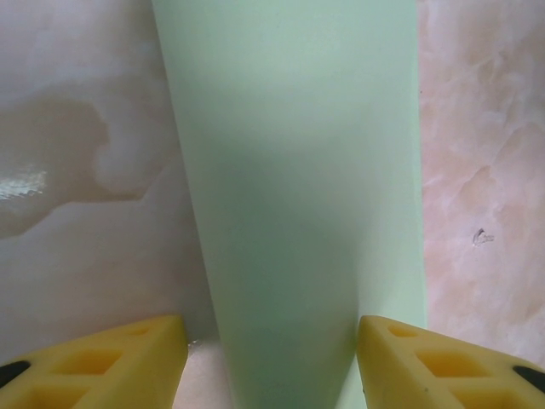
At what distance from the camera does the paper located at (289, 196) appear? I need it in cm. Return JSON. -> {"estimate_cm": 8.9}
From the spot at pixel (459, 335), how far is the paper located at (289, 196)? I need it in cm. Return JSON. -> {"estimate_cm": 11.6}
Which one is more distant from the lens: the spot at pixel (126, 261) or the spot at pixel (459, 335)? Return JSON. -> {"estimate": "spot at pixel (459, 335)"}
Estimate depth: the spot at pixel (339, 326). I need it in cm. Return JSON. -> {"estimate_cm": 9.9}
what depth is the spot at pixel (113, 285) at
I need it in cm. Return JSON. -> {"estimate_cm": 8.5}
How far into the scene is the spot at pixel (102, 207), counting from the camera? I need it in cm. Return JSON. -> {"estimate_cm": 8.0}
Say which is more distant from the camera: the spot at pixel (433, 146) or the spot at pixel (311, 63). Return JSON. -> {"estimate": "spot at pixel (433, 146)"}
